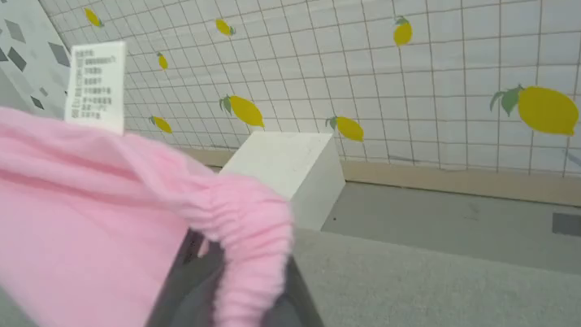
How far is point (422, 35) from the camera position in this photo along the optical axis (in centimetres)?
63.7

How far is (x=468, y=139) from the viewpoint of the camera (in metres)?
0.71

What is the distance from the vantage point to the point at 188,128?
1046 mm

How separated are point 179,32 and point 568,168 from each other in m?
0.72

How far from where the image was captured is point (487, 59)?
0.62 meters

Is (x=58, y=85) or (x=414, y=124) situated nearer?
(x=414, y=124)

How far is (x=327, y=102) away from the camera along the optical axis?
79.4cm

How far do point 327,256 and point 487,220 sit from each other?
0.47m

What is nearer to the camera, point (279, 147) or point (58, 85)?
point (279, 147)

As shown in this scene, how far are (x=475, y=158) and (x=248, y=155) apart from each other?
41.8 cm

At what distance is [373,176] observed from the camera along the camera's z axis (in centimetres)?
85.4

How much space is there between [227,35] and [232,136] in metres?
0.27

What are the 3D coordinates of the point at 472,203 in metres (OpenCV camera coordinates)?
(0.311, 0.070, 0.758)

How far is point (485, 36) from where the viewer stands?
60.1cm

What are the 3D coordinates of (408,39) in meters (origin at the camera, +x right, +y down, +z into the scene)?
(0.175, -0.188, 0.650)

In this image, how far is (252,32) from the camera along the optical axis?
0.76 m
